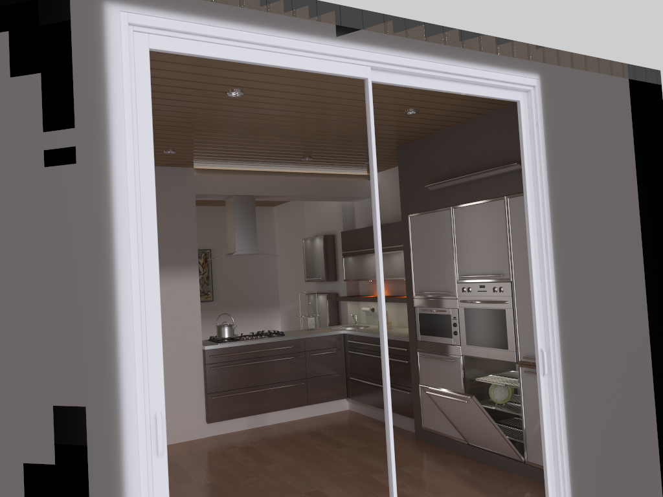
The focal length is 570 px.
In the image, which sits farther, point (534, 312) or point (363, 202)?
point (363, 202)

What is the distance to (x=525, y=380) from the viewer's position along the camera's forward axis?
4126 millimetres

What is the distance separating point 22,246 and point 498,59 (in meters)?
2.53

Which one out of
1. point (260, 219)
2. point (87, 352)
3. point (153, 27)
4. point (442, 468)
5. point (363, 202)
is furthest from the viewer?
point (260, 219)

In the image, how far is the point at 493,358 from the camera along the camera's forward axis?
4.38 meters

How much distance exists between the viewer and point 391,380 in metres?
5.65

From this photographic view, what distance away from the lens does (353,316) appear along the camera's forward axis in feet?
22.5

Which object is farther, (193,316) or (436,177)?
(193,316)

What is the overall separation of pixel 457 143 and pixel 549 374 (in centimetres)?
212

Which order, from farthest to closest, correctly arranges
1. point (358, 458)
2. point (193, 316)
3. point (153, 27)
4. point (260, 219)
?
point (260, 219) > point (193, 316) > point (358, 458) > point (153, 27)

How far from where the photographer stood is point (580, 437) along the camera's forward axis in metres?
3.28

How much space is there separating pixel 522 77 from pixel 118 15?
7.10 ft

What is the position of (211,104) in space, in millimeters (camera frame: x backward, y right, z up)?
(-3756, -786, 942)

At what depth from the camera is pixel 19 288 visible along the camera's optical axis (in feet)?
6.45

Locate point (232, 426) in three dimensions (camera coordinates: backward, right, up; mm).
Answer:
(-5833, -1003, -1806)

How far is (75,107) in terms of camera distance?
6.86ft

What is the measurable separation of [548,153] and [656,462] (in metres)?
2.07

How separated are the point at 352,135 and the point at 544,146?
6.21 ft

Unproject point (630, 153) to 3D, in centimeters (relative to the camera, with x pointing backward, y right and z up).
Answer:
(-368, 192, 61)

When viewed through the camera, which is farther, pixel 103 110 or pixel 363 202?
pixel 363 202

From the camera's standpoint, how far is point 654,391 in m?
3.64

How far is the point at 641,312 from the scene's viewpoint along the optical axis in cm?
363

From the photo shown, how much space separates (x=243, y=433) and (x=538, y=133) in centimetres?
409
